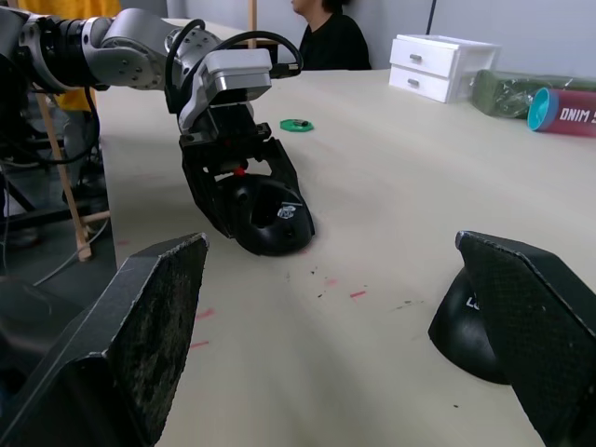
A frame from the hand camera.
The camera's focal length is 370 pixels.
From where the picture was taken, the point at [316, 372] is about 17.8 centimeters away.
Between the point at [353, 360] and the point at [563, 89], the distance is 63.5 centimeters.
Measured from the camera, the point at [181, 293] is 8.2 centimeters away.
In this image, the depth of the point at [535, 274] is roughly 7.1 centimeters.
From where the picture was taken, the point at [234, 245] is about 27.0 centimeters away.
Relative to the camera, the point at [353, 360] sits at a depth of 18.5 centimeters.
Going straight from the point at [535, 274] to the point at [181, 293] covers 7.3 centimeters.
